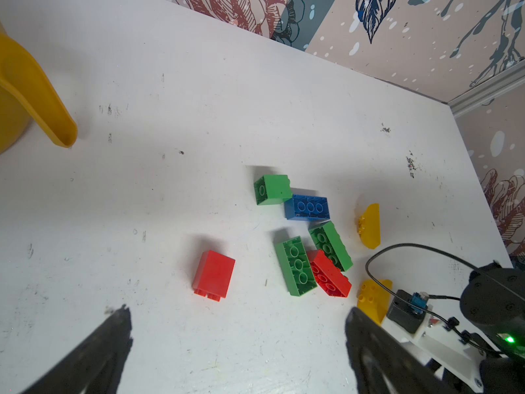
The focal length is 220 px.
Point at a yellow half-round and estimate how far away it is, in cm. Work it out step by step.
Pixel: (370, 225)
Endpoints: (367, 207), (369, 248)
Size in pixels = √((369 − 367)² + (248 − 207)²) = 41 px
Actual size ≈ 6.2 cm
Distance = focal length × actual size / size in pixels = 220 × 6.2 / 41 = 33.3 cm
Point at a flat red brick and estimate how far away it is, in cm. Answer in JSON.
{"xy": [329, 273], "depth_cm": 28.7}
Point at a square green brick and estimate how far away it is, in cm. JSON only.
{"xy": [271, 188], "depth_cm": 29.2}
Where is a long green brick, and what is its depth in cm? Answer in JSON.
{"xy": [294, 266], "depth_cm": 28.3}
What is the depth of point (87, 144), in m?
0.252
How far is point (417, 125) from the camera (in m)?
0.555
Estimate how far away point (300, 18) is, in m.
0.436
